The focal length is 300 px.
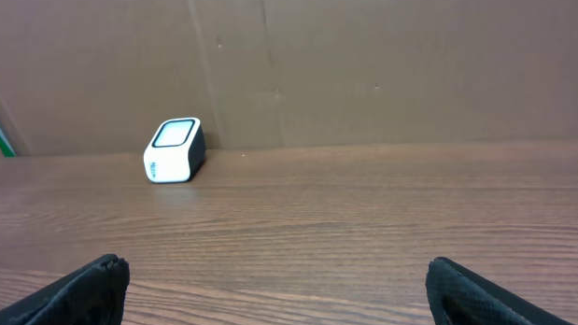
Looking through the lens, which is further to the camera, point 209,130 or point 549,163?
point 209,130

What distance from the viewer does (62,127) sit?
31.09 inches

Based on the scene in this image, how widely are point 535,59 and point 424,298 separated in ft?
1.481

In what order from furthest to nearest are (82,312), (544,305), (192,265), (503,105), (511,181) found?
1. (503,105)
2. (511,181)
3. (192,265)
4. (544,305)
5. (82,312)

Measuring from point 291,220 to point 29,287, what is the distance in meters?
0.335

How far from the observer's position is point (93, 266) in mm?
80

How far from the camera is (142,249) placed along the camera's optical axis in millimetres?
402

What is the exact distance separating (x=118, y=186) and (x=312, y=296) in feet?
1.512

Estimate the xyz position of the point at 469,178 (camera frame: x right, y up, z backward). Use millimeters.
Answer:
(273, -25, -462)

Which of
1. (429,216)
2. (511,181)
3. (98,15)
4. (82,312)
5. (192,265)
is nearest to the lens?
(82,312)

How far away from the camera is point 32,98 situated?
0.768 m

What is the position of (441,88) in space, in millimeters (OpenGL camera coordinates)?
(273, 133, -544)

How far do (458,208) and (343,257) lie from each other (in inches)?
6.91

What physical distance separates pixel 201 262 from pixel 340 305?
174mm

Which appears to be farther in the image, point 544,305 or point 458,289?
point 544,305

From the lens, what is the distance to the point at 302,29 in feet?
1.793

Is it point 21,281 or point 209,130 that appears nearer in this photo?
point 21,281

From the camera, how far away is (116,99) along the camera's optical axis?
0.707 metres

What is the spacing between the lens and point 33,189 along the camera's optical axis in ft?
2.045

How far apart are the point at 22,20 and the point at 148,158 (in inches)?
18.88

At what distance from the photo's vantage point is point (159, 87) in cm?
66.5

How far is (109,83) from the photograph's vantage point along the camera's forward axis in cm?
69.0

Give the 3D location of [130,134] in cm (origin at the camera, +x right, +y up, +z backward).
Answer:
(-39.6, 7.1, -74.5)
